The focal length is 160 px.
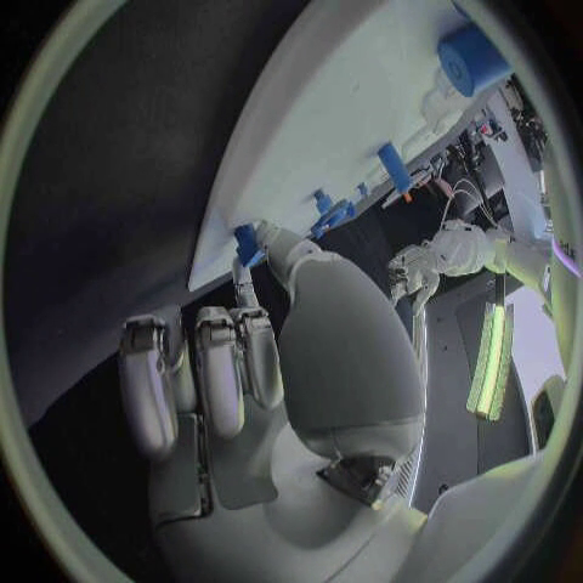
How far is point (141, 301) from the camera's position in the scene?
0.372 feet

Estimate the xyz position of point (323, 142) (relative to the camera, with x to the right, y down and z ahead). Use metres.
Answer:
(0.018, -0.058, 0.066)

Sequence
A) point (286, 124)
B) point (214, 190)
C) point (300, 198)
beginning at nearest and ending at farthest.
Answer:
point (286, 124), point (214, 190), point (300, 198)

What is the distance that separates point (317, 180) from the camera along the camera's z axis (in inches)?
4.02

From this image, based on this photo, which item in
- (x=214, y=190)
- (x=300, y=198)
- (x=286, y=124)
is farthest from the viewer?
(x=300, y=198)

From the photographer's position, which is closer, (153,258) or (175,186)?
(175,186)

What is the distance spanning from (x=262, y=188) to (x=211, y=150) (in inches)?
1.14

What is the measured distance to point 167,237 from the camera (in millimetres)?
82

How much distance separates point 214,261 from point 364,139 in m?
0.147

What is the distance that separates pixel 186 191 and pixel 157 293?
102mm

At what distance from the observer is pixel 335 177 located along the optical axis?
0.118 metres

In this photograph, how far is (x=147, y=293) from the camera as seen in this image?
112 mm

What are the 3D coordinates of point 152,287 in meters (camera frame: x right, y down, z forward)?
(-0.114, -0.003, 0.111)

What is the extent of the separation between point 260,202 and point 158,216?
5.6 centimetres

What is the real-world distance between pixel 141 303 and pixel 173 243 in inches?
2.83

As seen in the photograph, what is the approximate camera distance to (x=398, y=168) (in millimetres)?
102

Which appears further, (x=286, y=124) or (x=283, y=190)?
(x=283, y=190)

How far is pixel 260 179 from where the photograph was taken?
0.067 m

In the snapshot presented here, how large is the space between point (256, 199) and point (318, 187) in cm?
5.9

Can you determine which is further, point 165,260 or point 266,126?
point 165,260

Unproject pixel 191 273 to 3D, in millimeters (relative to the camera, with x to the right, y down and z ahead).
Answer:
(-91, -13, 140)

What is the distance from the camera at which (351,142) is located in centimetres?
7.7

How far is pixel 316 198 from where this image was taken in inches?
4.75
